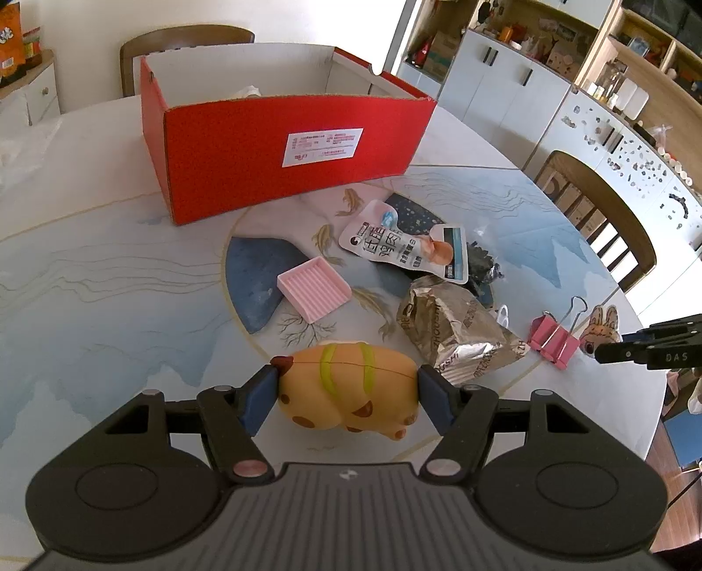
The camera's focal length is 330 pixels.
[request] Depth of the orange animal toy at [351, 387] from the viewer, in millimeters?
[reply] 135
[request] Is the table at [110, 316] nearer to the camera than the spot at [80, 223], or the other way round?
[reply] table at [110, 316]
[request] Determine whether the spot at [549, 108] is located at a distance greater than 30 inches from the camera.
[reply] Yep
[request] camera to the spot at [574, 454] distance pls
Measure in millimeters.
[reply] 54
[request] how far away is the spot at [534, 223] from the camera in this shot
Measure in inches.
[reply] 16.7
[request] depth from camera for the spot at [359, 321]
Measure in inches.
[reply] 9.6
